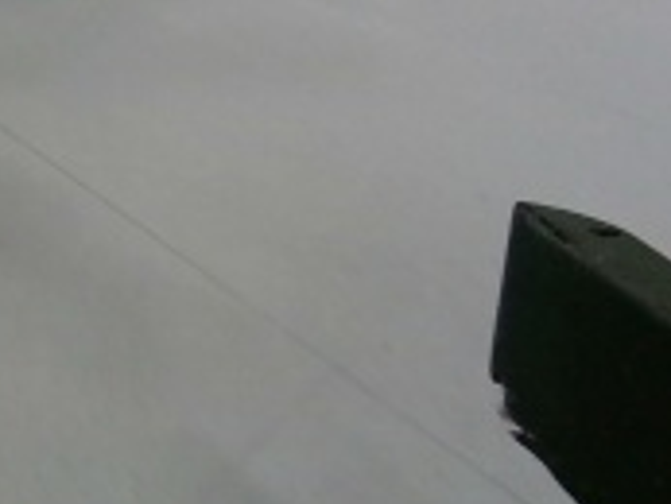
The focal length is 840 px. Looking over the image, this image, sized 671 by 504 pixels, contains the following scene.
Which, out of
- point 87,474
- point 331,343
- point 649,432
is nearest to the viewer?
point 649,432

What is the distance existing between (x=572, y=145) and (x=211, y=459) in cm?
12.0

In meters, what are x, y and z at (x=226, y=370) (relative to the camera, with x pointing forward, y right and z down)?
(0.172, -0.022, 0.024)

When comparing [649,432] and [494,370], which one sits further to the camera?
[494,370]

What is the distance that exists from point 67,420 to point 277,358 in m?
0.04

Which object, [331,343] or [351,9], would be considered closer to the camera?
[331,343]

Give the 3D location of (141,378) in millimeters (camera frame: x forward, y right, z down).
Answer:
(170, -40, 26)

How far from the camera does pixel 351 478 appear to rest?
15.9 centimetres

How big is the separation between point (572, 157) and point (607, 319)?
13.5cm

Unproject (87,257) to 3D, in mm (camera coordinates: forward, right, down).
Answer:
(190, -58, 2)

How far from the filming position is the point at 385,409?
16.9 centimetres

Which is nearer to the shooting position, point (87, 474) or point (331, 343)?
point (87, 474)

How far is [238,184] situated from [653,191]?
0.10m

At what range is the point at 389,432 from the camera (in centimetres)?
16.5

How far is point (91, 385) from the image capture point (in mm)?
168

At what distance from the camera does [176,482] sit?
0.15 meters

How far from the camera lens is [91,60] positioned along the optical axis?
0.24 metres

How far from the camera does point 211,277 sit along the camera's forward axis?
18.8 cm

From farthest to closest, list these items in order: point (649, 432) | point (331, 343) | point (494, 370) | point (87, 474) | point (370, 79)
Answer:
point (370, 79) → point (331, 343) → point (87, 474) → point (494, 370) → point (649, 432)

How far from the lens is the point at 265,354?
6.88 inches

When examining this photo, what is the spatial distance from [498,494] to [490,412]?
0.02 metres

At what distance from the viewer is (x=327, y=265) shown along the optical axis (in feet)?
0.63
